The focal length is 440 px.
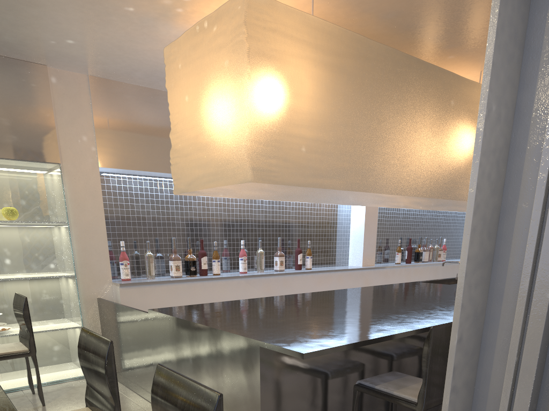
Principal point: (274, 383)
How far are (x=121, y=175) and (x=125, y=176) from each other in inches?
0.8

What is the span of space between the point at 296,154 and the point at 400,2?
50 centimetres

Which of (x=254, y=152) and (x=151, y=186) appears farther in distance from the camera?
(x=151, y=186)

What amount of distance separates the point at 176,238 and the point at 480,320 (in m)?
1.94

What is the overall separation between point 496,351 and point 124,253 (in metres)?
1.81

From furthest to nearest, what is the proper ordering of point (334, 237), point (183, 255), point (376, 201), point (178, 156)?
point (334, 237)
point (183, 255)
point (376, 201)
point (178, 156)

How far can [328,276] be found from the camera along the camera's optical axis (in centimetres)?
272

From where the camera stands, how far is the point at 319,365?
122 cm

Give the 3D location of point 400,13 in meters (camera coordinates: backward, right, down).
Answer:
(-1.28, 0.36, -1.07)

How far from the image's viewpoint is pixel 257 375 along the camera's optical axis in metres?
1.11

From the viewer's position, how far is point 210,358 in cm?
127

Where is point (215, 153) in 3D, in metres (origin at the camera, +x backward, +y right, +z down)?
(-1.25, -0.17, -0.65)

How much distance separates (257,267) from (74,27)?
4.46 ft

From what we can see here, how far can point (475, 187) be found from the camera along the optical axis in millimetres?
541

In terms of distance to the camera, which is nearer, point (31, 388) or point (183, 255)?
point (31, 388)

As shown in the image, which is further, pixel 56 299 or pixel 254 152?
pixel 56 299

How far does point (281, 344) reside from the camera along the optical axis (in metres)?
1.03

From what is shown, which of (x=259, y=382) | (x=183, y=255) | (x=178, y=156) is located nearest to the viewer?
(x=259, y=382)

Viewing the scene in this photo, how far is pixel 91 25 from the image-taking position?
1341mm

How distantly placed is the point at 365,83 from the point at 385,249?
2.07m

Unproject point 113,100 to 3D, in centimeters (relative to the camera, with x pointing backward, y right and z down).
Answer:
(-182, -66, -117)

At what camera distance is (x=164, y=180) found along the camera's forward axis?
7.09ft

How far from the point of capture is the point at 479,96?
1.69m
